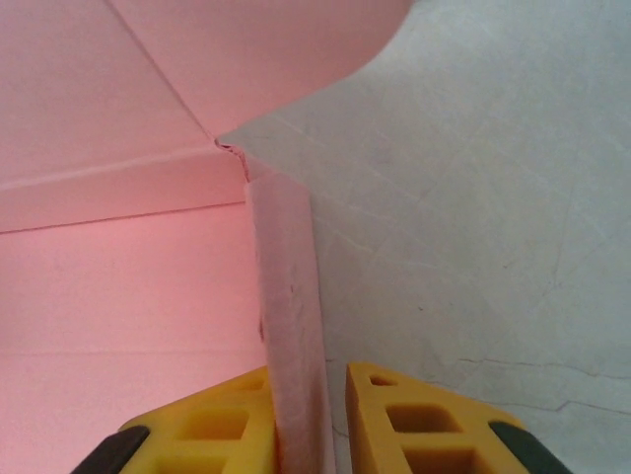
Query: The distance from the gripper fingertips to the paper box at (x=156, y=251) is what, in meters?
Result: 0.061 meters
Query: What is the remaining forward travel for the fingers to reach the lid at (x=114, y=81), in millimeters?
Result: 55 millimeters
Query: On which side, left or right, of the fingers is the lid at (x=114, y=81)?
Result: Left
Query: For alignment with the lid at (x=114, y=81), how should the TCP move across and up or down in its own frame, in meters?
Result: Left by 0.060 meters, up by 0.064 meters
